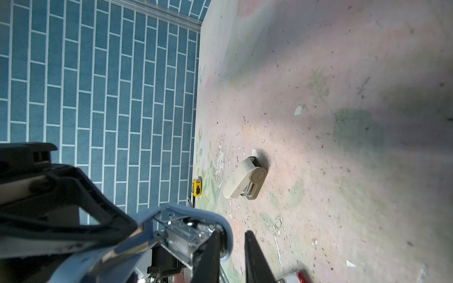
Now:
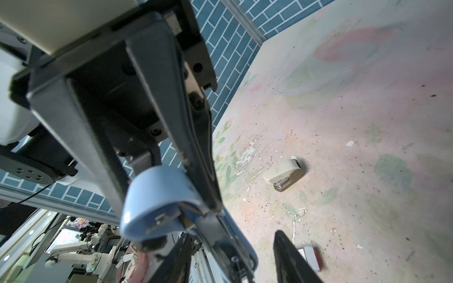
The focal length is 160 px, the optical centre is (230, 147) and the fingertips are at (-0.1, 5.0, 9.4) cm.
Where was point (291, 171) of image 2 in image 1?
[248, 175]
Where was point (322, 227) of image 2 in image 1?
[302, 239]
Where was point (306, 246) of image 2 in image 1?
[291, 273]
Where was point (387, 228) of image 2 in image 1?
[375, 229]
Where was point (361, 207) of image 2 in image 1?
[335, 202]
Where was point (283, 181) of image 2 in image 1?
[249, 187]
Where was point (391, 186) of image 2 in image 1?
[361, 158]
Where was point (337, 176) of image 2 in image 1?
[297, 161]
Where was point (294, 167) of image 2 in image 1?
[249, 169]
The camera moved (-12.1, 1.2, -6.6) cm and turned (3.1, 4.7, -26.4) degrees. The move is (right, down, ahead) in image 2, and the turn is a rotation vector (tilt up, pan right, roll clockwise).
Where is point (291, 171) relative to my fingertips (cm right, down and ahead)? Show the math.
Same point in image 1: (248, 175)
Lens distortion: small
Corrected for the turn = (248, 175) rotated by (-3.1, -4.7, 26.4) degrees = (219, 186)
Disparity in x = 219 - 291 = -72 px
Pixels from centre = 219 - 230 = -11 px
Depth = (focal length * move right - pixels from centre * move ahead) / disparity = (160 * (-12.1) - (-11) * (-6.6)) / (-72) = (-1936 - 72.6) / (-72) = -2008.6 / (-72) = 27.9 cm
Right of the camera: about 10.6 cm
Down from the camera: about 3.8 cm
From the fingertips = (right, down, depth) - fingertips = (10.6, 3.8, 27.9) - (-0.1, 5.0, 9.4) = (10.7, -1.2, 18.5) cm
Is that point where the fingertips would close? no
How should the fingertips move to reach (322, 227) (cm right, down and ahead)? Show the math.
Same point in image 1: (302, 239)
Lens distortion: small
Corrected for the turn = (302, 239) rotated by (-3.1, -4.7, 26.4) degrees = (239, 269)
Disparity in x = 239 - 322 = -83 px
Pixels from centre = 239 - 230 = 9 px
Depth = (focal length * move right - pixels from centre * move ahead) / disparity = (160 * (-12.1) - 9 * (-6.6)) / (-83) = (-1936 - (-59.4)) / (-83) = -1876.6 / (-83) = 22.6 cm
Right of the camera: about 13.1 cm
Down from the camera: about 10.6 cm
From the fingertips = (right, down, depth) - fingertips = (13.1, 10.6, 22.6) - (-0.1, 5.0, 9.4) = (13.2, 5.6, 13.2) cm
Is that point where the fingertips would close? no
